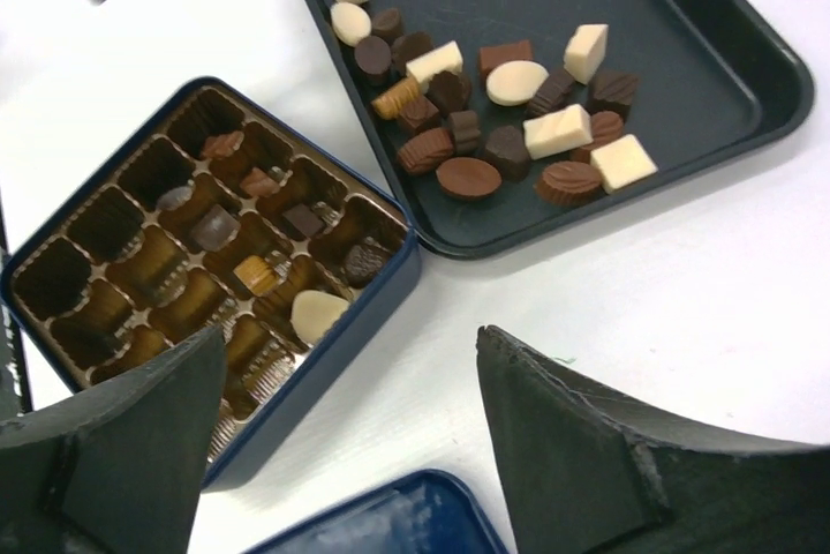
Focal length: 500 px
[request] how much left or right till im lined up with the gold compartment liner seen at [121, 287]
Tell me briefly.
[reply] Approximately 5.3 in to the left.
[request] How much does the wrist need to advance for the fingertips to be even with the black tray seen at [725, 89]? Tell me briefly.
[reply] Still 8.0 in.
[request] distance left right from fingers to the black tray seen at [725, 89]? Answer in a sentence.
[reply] That's 9.1 in to the right.
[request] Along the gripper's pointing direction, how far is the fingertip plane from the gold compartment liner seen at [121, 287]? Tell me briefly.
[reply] Approx. 3.8 in.
